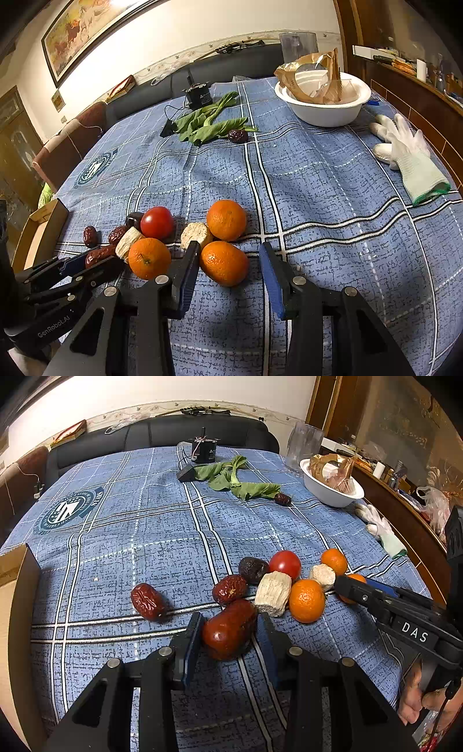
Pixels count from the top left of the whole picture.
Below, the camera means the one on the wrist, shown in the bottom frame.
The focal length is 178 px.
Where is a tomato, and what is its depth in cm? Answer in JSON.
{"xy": [285, 564], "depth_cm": 14.5}
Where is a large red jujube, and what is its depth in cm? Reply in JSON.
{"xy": [230, 631], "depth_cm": 10.1}
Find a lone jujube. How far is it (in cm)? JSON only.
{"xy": [148, 602], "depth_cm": 11.3}
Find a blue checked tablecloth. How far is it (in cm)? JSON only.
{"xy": [162, 527], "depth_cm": 18.8}
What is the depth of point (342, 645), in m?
0.13
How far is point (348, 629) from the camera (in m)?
0.14
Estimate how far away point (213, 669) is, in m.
0.11
